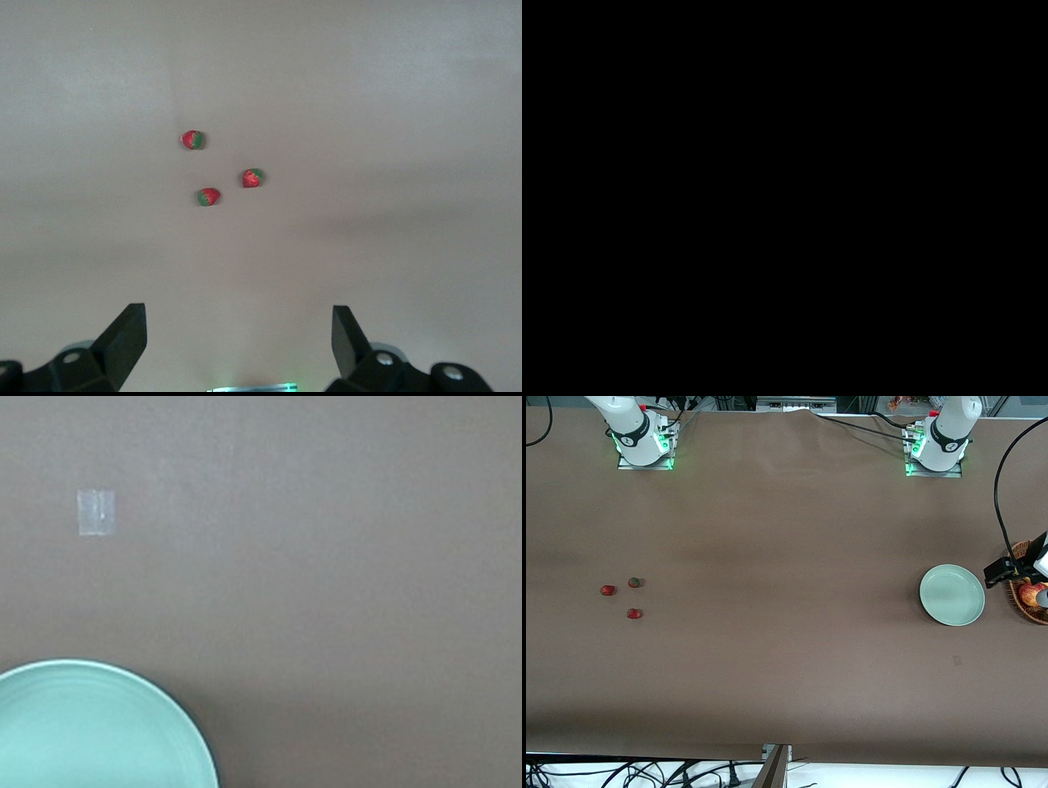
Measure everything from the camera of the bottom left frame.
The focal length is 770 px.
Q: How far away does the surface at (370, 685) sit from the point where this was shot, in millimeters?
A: Roughly 533 millimeters.
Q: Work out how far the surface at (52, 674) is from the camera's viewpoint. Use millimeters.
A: I'd estimate 495 millimeters.
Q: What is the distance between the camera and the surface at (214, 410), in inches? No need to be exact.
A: It's 20 inches away.
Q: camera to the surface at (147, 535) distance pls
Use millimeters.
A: That's 513 millimeters.
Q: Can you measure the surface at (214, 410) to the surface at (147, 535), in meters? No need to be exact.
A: Estimated: 0.09 meters.
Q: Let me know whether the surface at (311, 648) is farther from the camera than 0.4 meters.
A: yes
